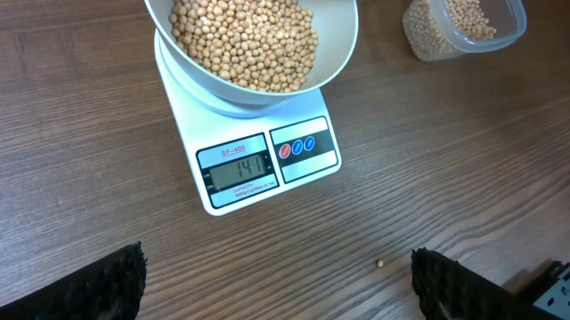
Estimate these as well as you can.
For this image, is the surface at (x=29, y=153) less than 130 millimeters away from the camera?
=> no
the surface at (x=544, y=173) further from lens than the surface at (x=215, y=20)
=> yes
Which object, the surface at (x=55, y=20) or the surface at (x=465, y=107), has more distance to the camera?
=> The surface at (x=465, y=107).
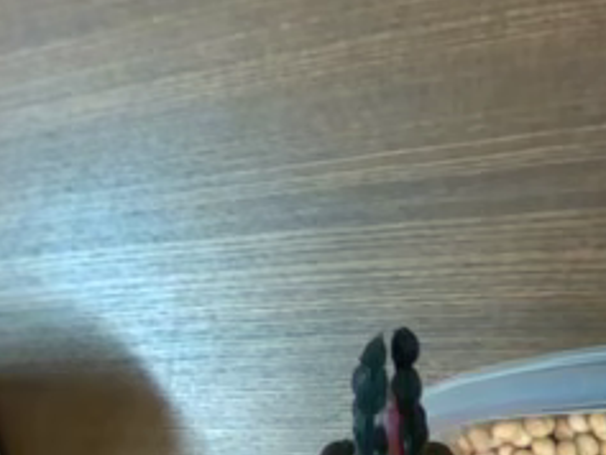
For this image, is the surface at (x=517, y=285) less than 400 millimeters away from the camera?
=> yes
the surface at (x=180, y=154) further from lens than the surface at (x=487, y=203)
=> yes
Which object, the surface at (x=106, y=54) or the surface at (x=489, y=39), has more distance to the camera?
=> The surface at (x=106, y=54).
